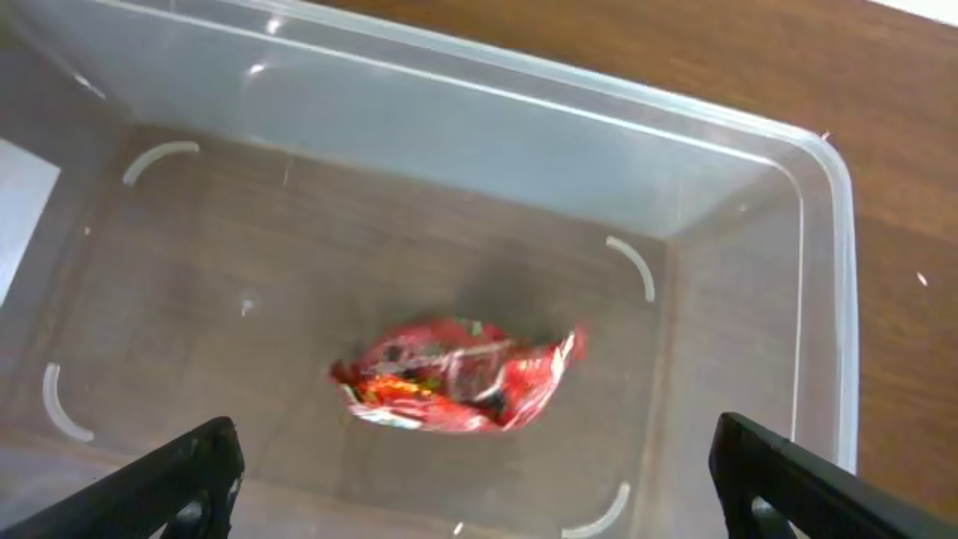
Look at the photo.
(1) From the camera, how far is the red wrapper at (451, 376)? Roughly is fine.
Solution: about 20 cm
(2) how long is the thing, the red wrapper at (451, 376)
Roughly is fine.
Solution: about 10 cm
